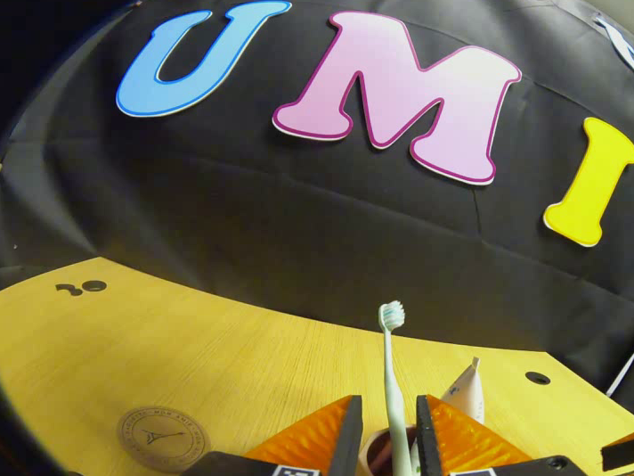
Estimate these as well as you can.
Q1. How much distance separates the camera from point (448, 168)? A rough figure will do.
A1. 40cm.

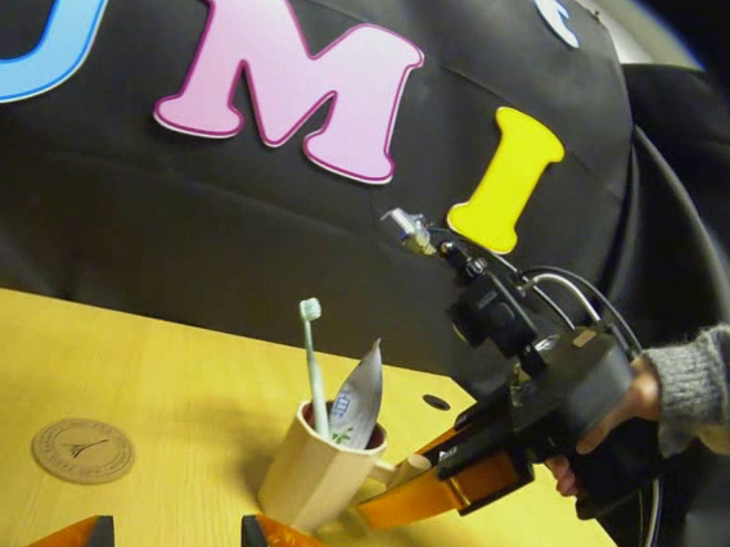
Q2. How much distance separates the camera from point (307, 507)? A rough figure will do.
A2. 28cm.

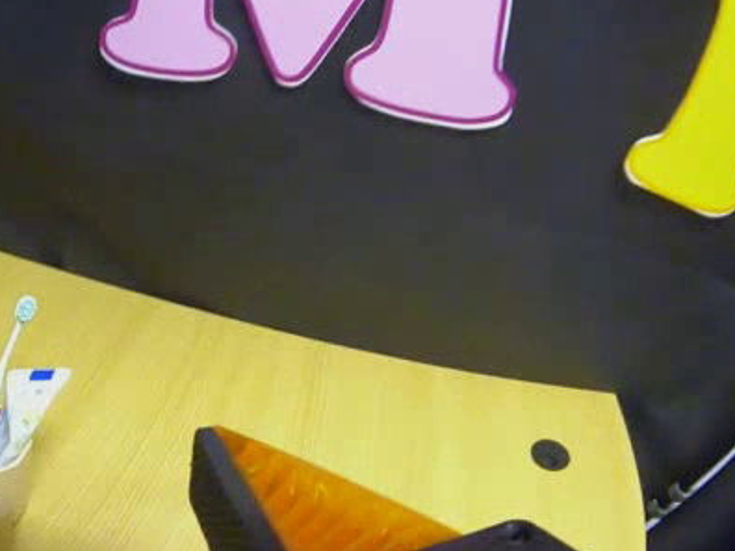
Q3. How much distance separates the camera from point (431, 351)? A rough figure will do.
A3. 72cm.

